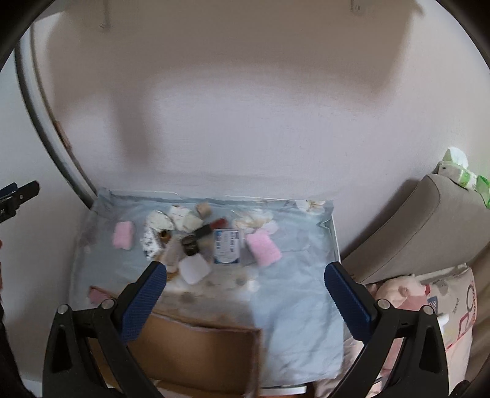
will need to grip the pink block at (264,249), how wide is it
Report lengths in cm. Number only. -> 5.2
